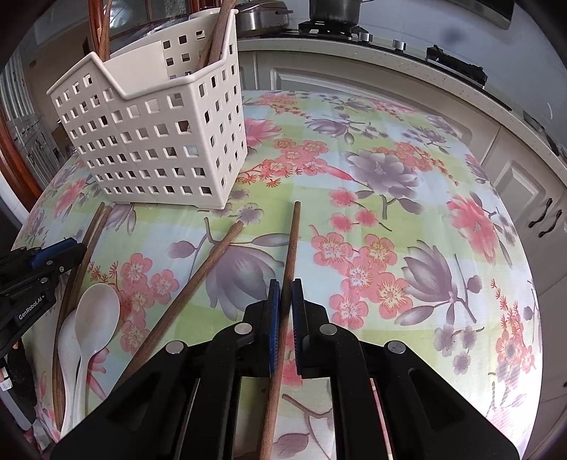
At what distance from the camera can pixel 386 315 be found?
0.398 ft

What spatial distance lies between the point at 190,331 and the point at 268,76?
2.452ft

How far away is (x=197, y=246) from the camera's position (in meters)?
0.15

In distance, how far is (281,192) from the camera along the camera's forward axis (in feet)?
0.60

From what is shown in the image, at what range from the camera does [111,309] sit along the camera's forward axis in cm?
10.7

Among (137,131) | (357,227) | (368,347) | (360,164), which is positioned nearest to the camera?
(368,347)

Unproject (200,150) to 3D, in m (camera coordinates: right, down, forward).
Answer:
(-0.052, -0.052, 0.121)

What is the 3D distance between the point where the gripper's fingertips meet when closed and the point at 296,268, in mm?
20

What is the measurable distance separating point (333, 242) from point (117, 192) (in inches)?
8.04

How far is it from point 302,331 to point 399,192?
0.539ft

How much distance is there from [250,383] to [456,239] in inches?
7.77

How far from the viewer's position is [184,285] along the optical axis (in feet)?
0.44

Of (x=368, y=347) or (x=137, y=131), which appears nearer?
(x=368, y=347)

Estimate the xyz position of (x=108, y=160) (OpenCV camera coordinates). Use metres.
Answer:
(-0.148, -0.062, 0.131)

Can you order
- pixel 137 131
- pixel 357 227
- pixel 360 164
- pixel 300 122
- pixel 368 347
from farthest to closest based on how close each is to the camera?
1. pixel 300 122
2. pixel 360 164
3. pixel 357 227
4. pixel 137 131
5. pixel 368 347

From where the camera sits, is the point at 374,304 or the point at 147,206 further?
the point at 147,206

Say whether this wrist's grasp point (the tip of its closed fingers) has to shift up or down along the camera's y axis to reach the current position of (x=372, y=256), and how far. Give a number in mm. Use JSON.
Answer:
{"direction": "up", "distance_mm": 21}

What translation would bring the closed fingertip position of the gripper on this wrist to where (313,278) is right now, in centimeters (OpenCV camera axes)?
(1.7, -0.8, 0.9)

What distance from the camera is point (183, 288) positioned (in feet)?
0.43

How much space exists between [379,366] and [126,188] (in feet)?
0.74

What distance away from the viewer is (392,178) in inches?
7.72

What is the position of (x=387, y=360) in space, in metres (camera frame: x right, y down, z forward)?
(0.035, 0.044, 0.060)

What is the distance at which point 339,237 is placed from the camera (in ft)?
0.51

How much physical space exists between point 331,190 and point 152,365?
17.7cm

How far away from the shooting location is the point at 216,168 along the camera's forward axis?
139mm

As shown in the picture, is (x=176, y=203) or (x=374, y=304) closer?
(x=374, y=304)

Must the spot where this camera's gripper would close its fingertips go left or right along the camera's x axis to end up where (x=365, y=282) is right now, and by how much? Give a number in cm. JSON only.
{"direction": "right", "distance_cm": 5.2}
